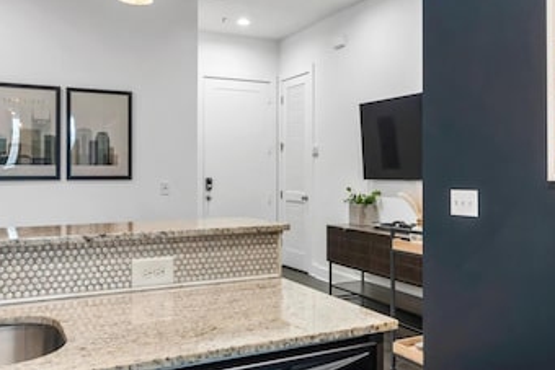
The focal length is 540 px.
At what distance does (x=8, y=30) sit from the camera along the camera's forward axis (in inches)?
172

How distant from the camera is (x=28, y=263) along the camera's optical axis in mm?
1557

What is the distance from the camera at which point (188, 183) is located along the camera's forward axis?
5.10 m

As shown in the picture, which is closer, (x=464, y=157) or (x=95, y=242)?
(x=95, y=242)

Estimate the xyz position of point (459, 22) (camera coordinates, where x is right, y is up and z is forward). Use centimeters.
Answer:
(89, 79, 259)

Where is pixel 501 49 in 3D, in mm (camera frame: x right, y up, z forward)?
(1000, 604, 2371)

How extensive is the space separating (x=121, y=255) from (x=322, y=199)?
4368mm

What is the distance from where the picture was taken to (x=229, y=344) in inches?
47.0

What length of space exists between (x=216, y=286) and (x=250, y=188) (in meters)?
4.92

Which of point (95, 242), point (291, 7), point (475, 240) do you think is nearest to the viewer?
point (95, 242)

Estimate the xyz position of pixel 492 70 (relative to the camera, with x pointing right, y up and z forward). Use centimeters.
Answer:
(98, 52, 242)

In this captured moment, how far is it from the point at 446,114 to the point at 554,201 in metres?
0.71

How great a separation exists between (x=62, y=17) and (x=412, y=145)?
315 cm

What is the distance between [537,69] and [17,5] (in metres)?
4.01

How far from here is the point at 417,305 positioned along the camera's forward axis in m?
4.50

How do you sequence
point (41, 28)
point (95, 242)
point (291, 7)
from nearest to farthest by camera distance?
point (95, 242), point (41, 28), point (291, 7)

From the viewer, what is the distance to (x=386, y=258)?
421 cm

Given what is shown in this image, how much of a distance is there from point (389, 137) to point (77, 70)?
277cm

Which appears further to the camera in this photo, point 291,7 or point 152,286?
point 291,7

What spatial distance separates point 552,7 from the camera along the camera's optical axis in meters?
2.13

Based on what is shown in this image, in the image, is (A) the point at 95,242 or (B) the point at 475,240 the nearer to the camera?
(A) the point at 95,242

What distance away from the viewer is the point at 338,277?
5.75m

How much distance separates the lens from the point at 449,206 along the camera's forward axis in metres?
2.67
